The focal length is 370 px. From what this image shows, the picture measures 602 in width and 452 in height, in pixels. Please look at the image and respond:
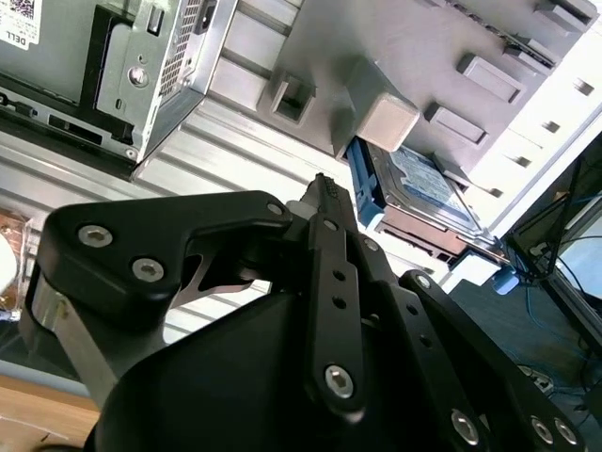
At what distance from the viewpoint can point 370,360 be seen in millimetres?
82

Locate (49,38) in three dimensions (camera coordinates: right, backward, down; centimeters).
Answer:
(-12.0, -17.6, -8.9)

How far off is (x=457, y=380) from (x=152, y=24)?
176 millimetres

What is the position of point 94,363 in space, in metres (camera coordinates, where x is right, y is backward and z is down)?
(-0.038, -0.069, 0.026)

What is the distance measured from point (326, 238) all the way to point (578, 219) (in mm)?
1420

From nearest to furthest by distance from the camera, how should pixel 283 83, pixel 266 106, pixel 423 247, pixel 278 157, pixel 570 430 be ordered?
pixel 570 430 < pixel 423 247 < pixel 283 83 < pixel 266 106 < pixel 278 157

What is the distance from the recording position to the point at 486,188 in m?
0.391

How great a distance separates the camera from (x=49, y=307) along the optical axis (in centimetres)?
7.8

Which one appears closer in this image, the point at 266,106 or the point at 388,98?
the point at 388,98

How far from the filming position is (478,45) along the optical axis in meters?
0.311

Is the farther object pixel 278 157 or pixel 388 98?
pixel 278 157

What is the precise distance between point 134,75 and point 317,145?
0.214 metres

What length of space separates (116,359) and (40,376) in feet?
3.269

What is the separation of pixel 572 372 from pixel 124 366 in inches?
91.48

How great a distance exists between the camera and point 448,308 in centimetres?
10.9

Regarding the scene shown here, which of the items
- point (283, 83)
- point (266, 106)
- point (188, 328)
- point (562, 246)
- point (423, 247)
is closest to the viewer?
point (423, 247)

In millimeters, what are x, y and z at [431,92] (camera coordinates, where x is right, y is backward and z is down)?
(118, -332, -117)

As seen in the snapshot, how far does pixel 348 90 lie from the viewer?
32.2 cm

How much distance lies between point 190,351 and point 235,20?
314 millimetres

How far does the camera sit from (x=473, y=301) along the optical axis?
5.163 feet

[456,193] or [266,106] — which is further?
[266,106]

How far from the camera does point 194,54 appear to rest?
0.973ft

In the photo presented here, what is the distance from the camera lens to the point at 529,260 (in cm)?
117.1
